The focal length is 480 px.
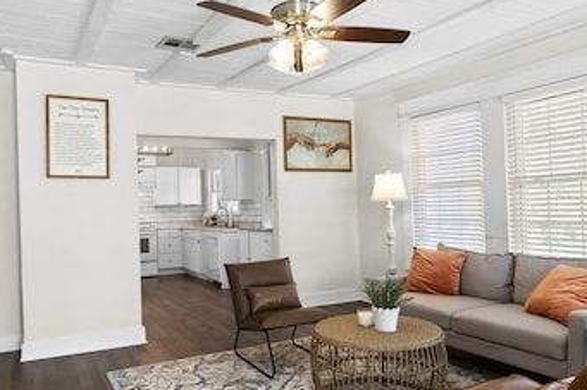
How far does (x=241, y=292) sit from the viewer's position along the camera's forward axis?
394cm

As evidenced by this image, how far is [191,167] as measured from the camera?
9591 mm

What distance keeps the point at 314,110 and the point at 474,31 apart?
7.89ft

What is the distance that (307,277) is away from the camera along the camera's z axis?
19.5 feet

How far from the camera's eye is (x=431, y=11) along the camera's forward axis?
3.53 meters

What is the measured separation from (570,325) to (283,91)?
3.86 metres

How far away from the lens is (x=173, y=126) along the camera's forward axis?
5173 millimetres

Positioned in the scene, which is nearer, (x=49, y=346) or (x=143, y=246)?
(x=49, y=346)

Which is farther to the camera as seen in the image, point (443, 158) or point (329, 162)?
point (329, 162)

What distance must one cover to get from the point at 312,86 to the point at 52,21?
2910 millimetres

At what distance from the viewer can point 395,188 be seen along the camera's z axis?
502cm

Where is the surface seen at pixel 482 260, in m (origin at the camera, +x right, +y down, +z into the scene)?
(1.62, 0.57, 4.21)

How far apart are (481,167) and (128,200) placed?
3.42 m

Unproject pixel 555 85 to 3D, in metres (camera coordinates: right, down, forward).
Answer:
(2.12, -0.89, 4.05)

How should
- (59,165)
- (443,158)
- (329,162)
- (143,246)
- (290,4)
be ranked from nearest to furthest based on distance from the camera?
(290,4), (59,165), (443,158), (329,162), (143,246)

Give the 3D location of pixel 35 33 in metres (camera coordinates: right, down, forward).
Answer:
(-1.94, -1.21, 3.53)

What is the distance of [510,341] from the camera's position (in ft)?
10.7

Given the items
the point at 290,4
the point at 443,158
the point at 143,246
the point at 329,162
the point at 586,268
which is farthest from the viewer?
the point at 143,246

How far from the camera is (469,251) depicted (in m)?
4.47

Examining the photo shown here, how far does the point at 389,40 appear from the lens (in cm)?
285

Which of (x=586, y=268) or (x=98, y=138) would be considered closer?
(x=586, y=268)

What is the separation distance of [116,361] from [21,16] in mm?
2748

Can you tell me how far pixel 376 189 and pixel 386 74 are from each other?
1.23 meters
